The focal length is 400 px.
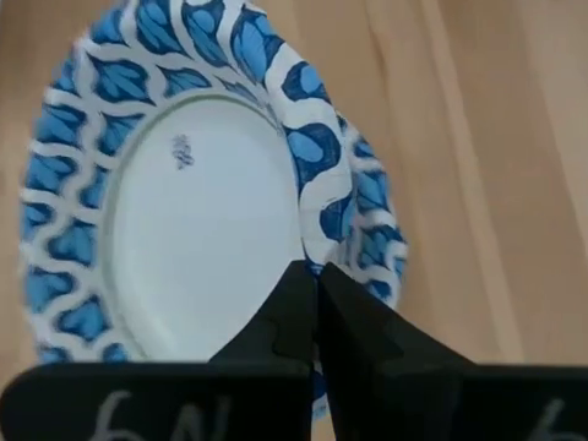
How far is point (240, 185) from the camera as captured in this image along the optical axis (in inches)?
6.38

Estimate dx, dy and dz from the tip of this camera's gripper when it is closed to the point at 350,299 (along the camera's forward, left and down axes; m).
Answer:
(-0.028, -0.010, -0.002)

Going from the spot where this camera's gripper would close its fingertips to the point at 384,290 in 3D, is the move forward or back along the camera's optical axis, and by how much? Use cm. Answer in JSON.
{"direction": "forward", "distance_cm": 5.9}

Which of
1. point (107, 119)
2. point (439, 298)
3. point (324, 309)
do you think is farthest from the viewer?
point (439, 298)

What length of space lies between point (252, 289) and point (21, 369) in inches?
8.64

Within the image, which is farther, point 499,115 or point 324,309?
point 499,115

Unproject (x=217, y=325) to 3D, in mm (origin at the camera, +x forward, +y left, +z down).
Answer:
(167, 33, 45)

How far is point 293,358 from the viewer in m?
0.059

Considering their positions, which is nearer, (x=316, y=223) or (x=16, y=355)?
(x=316, y=223)

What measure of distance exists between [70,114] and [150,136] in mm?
38

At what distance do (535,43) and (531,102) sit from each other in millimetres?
40

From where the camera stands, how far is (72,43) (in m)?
0.292

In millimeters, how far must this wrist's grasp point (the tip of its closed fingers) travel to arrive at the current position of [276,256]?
46

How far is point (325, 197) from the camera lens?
0.104 m

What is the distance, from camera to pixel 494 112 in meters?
0.265

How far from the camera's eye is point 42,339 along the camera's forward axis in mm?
173

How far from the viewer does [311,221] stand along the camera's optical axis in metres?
0.103

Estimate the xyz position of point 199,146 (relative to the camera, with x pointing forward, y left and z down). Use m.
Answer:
(0.171, 0.042, -0.033)

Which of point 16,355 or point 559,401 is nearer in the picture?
point 559,401

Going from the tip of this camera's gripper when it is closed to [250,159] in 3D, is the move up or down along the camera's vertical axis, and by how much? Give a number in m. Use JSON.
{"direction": "up", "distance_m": 0.043}

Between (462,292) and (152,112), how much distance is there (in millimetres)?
208

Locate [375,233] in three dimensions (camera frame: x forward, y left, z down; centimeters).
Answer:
(17.7, -3.5, 0.6)

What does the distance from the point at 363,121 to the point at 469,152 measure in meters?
0.071

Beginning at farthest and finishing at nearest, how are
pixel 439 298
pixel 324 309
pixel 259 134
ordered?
pixel 439 298
pixel 259 134
pixel 324 309

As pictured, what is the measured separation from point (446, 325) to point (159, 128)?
20.3 cm

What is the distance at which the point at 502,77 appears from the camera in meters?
0.267

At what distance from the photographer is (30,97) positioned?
0.289 metres
